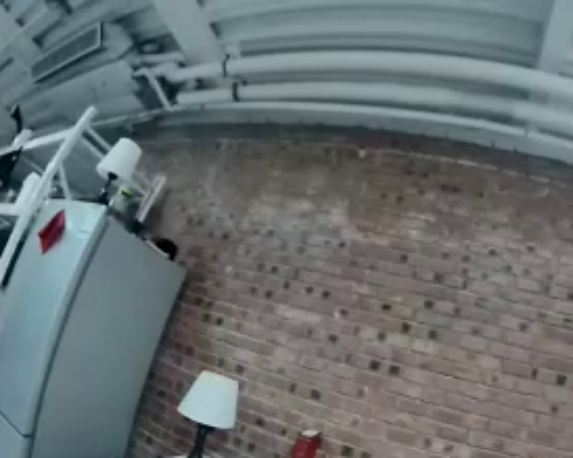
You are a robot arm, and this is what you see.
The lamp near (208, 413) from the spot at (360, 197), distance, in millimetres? About 1129 mm.
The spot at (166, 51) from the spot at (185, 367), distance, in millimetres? About 2028 mm.
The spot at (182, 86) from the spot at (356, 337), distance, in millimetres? About 1924 mm.
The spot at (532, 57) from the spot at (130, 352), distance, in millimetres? About 2302 mm.
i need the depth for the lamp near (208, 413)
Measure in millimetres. About 1003 mm.
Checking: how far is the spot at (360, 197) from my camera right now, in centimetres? About 150.3 cm.
